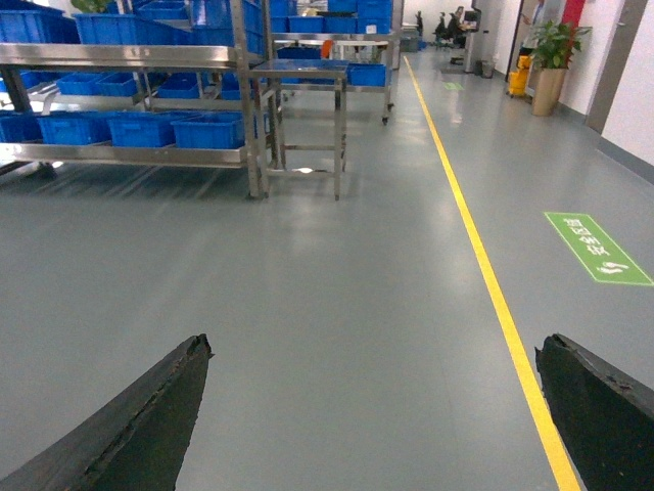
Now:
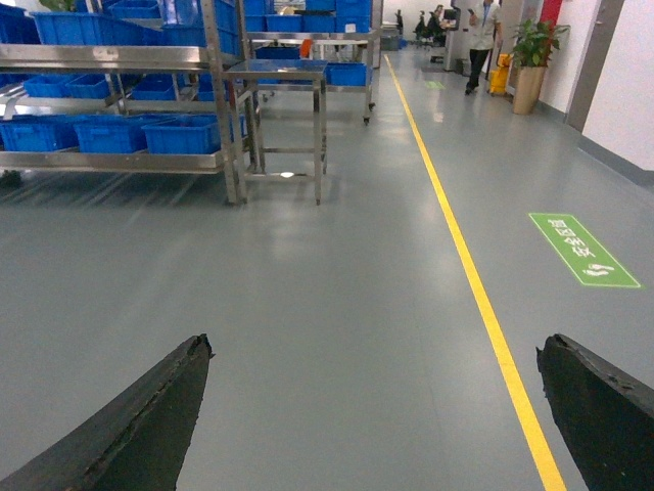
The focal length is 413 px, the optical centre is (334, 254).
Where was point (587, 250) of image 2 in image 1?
[601, 248]
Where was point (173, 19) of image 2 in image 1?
[202, 20]
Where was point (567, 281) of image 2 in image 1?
[581, 278]
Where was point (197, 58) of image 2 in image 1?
[226, 57]
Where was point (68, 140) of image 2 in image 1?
[102, 134]
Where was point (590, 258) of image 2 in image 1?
[604, 256]
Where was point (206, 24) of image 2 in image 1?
[235, 24]
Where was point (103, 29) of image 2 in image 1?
[138, 29]
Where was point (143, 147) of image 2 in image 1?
[172, 142]
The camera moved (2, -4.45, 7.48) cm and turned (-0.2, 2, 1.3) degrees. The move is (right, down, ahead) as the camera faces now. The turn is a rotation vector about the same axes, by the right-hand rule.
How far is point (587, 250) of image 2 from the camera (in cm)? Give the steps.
Match in image 1: (601, 248)
Lens distortion: small
With the camera's turn undone = (601, 248) rotated by (0.2, -2, -1.3) degrees = (581, 241)
Shift in y = 241 - 250 = -9 px, too small to triangulate
Depth by eye ≈ 212.8 cm
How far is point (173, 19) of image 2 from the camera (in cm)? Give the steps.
Match in image 1: (202, 20)
Lens distortion: small
With the camera's turn undone = (202, 20) rotated by (0.2, -2, -1.3) degrees = (180, 18)
Shift in x = 180 - 173 = 7 px, too small to triangulate
Depth by eye ≈ 241.4 cm
